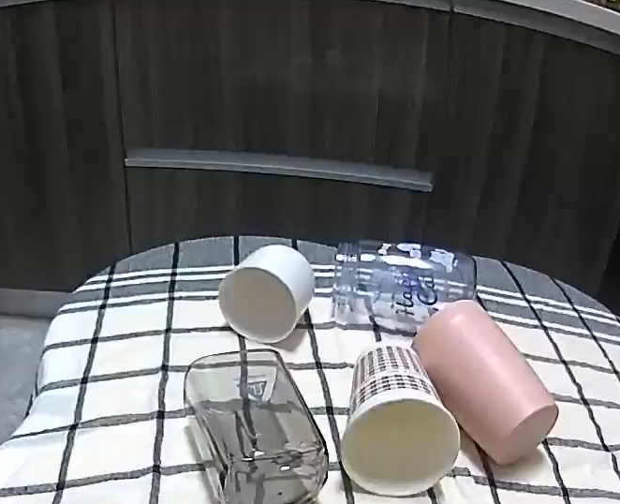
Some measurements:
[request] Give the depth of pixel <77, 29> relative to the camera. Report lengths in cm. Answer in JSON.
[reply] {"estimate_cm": 96.8}
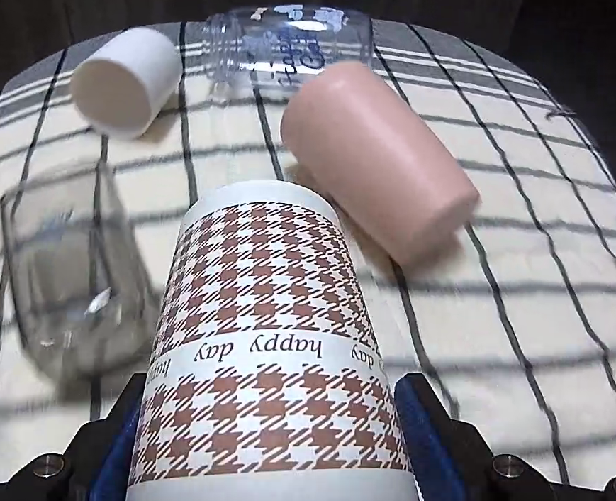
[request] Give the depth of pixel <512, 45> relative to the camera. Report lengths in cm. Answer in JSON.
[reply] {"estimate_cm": 85.7}
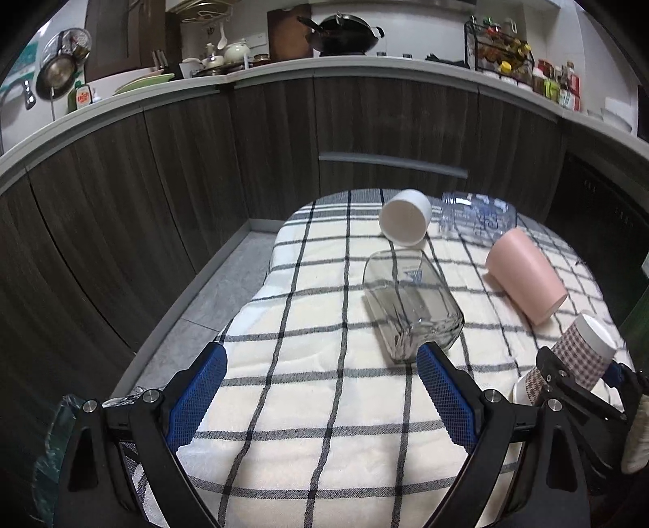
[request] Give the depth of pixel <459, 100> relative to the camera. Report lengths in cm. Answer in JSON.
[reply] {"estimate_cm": 60.7}
